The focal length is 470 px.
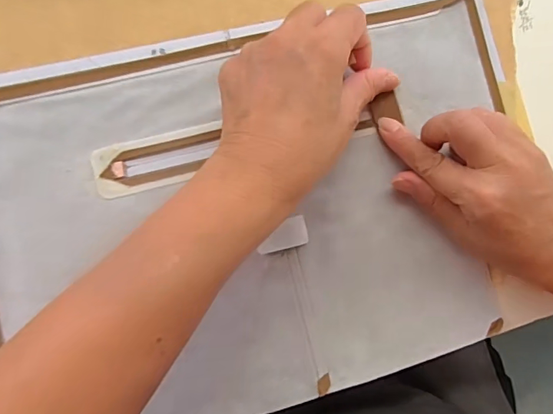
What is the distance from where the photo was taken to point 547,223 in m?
0.26

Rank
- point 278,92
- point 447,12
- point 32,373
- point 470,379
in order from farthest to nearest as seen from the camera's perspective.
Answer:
point 470,379 > point 447,12 > point 278,92 > point 32,373

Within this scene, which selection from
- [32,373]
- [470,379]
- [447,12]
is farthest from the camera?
[470,379]

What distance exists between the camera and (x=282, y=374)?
31.5 cm

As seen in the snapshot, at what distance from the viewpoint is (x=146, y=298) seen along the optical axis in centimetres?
22.9

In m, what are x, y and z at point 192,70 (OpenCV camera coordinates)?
(-0.053, -0.092, 0.317)

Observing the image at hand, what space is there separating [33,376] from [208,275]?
76 millimetres

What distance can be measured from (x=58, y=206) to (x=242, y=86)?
5.55 inches

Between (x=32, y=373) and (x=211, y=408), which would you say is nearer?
(x=32, y=373)

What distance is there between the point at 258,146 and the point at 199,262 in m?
0.06

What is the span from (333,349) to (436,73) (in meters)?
0.20

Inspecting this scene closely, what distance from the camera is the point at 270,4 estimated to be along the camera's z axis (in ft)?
1.04

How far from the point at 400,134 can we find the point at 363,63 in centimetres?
5.4

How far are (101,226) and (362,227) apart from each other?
165 mm

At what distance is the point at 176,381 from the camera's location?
1.046ft

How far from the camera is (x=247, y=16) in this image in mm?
317

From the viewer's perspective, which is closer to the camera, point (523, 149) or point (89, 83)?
point (523, 149)

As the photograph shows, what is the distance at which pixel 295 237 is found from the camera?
0.32m

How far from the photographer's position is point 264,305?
316mm

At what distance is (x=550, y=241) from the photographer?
0.27 metres

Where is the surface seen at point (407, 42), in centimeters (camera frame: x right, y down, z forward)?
(9.4, -11.8, 31.4)

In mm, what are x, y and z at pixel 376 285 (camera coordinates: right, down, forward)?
(69, 52, 318)

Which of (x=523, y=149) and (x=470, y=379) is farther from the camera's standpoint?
(x=470, y=379)
